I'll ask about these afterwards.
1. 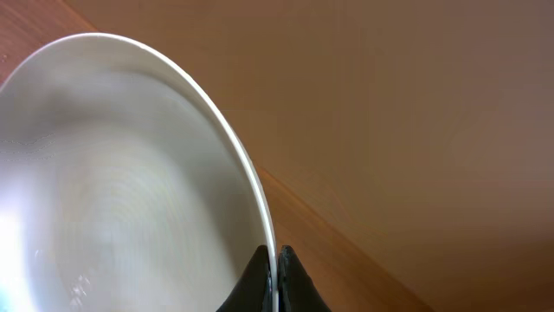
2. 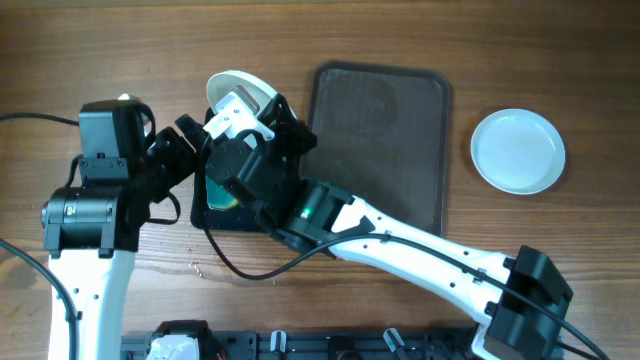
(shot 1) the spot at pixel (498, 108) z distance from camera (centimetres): 44.3
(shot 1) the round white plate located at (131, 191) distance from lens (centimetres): 12.8
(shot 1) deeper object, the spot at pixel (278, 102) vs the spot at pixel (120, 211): spot at pixel (278, 102)
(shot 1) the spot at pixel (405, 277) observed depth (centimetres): 74.7
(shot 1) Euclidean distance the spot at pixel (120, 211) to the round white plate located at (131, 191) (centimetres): 1.2
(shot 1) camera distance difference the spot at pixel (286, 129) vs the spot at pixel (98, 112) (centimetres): 41.5
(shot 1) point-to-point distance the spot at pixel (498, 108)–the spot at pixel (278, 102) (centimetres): 35.7
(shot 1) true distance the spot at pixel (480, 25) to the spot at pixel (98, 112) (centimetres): 47.2
